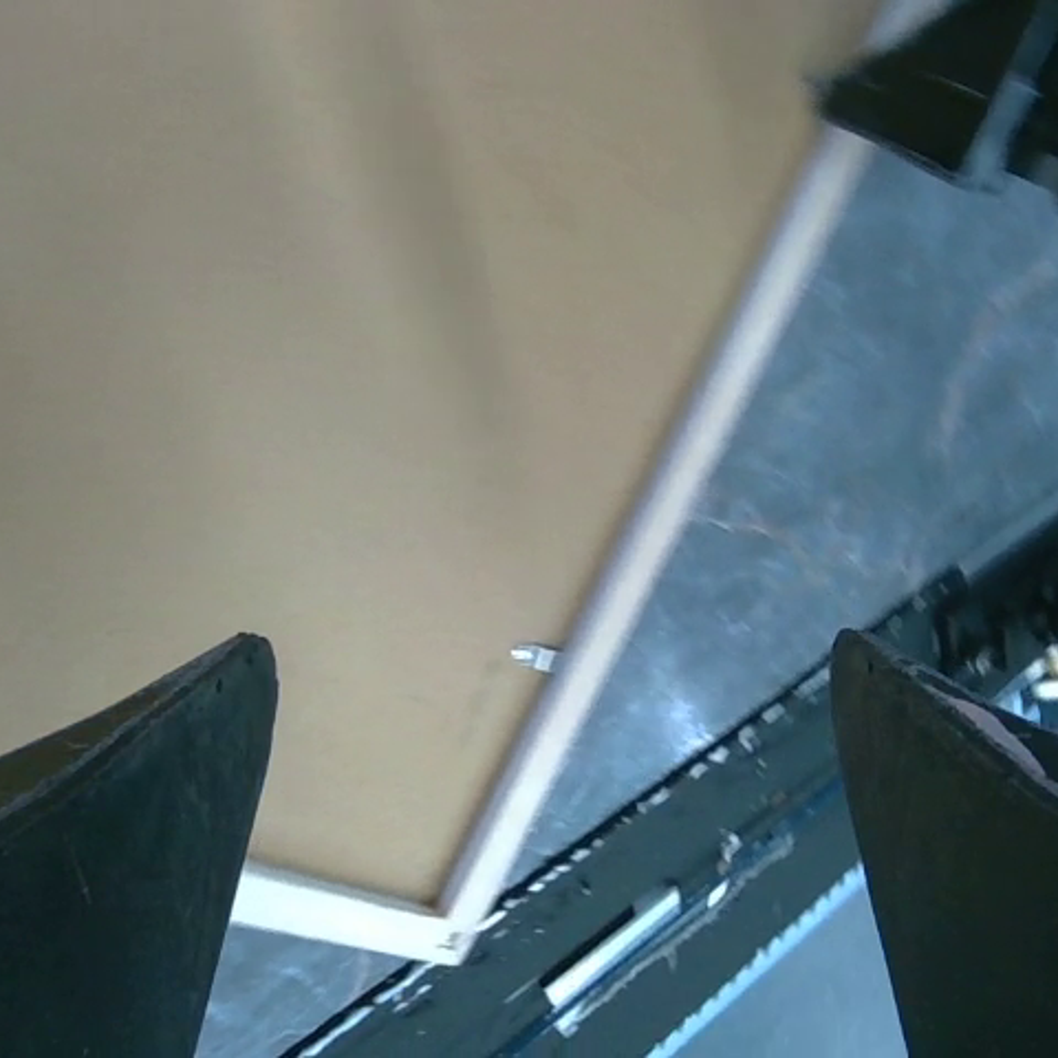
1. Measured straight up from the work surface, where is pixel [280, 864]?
0 mm
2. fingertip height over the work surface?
151 mm
